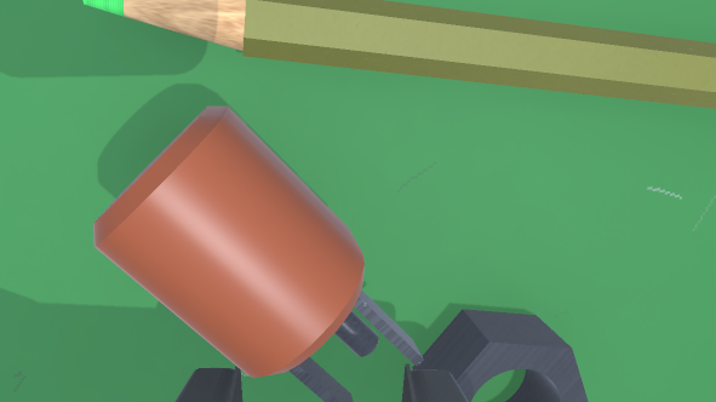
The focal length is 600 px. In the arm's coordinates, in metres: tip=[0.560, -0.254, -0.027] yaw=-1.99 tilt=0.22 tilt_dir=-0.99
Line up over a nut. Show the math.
Nut: at (537, 400)
Going straight down, the gripper lands at: (312, 342)
Error right in the image ≈ 0.042 m
Error up in the image ≈ -0.011 m
Image right, in the arm's axes = (cos(yaw), sin(yaw)) = (cos(-1.99), sin(-1.99)) = (-0.407, -0.913)
Image up, in the arm's axes = (-sin(yaw), cos(yaw)) = (0.913, -0.407)
Move = error right × image right + error up × image up = 0.042 × (-0.407, -0.913) + (-0.011) × (0.913, -0.407) = (-0.027, -0.034) m
Goal = tip + move = (0.560, -0.254) + (-0.027, -0.034) = (0.533, -0.288) m
Length of the move = √((-0.027)² + (-0.034)²) = 0.043 m
Already lined up (within 0.02 m)? 0.043 ≥ 0.02, so no
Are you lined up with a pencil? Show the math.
Pencil: at (431, 41)
Going straight down, the gripper lands at: (312, 342)
Error right in the image ≈ 0.016 m
Error up in the image ≈ 0.052 m
Image right, in the arm's axes = (cos(yaw), sin(yaw)) = (cos(-1.99), sin(-1.99)) = (-0.407, -0.913)
Image up, in the arm's axes = (-sin(yaw), cos(yaw)) = (0.913, -0.407)
Move = error right × image right + error up × image up = 0.016 × (-0.407, -0.913) + 0.052 × (0.913, -0.407) = (0.041, -0.036) m
Goal = tip + move = (0.560, -0.254) + (0.041, -0.036) = (0.601, -0.290) m
Length of the move = √(0.041² + (-0.036)²) = 0.055 m
Lined up (within 0.02 m)? 0.055 ≥ 0.02, so no
